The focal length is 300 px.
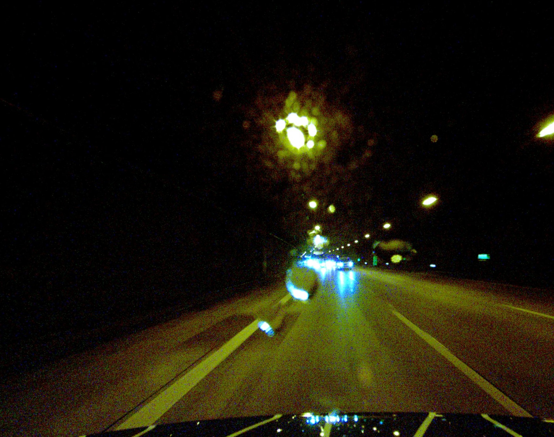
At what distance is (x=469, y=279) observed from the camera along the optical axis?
17.7 meters

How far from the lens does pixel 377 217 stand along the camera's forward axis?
27.2 meters

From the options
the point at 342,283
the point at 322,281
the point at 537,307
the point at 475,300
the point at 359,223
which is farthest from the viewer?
the point at 359,223

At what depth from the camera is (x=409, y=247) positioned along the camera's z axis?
35.5 meters

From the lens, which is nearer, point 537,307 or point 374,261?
point 537,307

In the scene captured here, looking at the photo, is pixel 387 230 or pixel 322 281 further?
pixel 387 230

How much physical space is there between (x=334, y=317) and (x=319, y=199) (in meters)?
11.6

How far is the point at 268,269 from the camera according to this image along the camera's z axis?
27.9 m

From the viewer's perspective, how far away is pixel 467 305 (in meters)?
8.60

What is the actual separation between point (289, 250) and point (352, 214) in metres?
20.2

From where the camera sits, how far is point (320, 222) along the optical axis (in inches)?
1193

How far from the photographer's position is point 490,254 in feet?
56.3

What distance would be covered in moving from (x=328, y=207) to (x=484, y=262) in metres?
12.1

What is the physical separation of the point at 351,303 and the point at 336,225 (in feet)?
70.1

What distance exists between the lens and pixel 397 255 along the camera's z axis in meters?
41.5

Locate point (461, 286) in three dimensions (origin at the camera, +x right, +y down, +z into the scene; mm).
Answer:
(9704, 3456, 14135)

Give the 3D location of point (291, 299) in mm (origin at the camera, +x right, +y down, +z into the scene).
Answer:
(578, 3429, 12503)

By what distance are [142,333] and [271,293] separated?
8.48 metres

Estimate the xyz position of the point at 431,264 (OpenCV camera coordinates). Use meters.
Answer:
(15.55, 4.40, 27.82)

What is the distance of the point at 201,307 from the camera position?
11.2 metres

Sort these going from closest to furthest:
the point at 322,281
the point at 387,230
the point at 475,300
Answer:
the point at 475,300, the point at 322,281, the point at 387,230

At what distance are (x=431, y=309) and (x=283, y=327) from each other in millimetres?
4696

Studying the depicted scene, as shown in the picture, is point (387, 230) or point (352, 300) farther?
point (387, 230)
